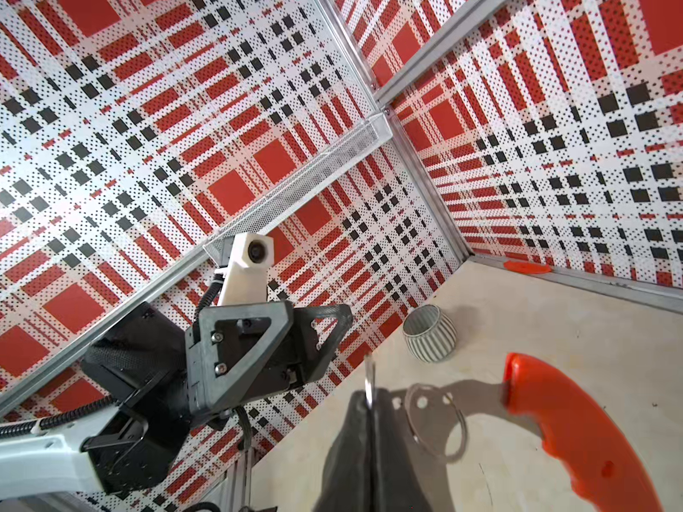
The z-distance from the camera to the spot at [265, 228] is 0.63m.
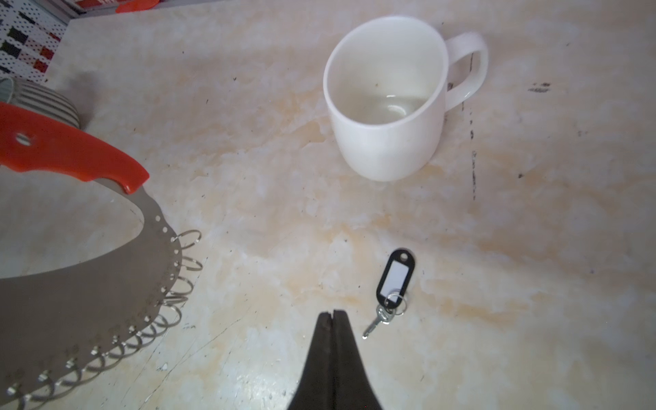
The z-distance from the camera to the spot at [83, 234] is 0.32m.
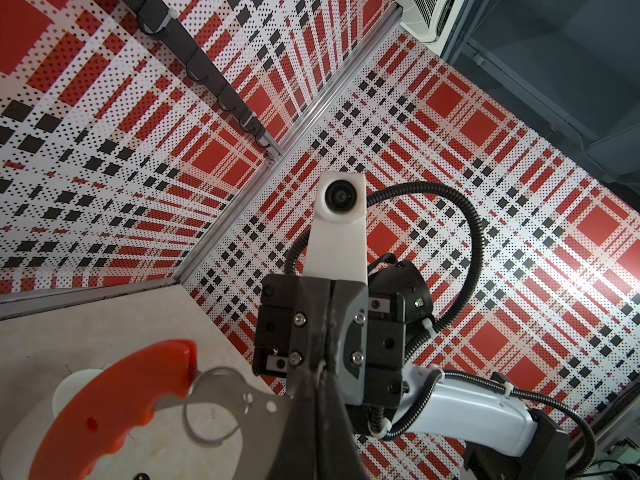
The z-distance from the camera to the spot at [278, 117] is 0.67m.
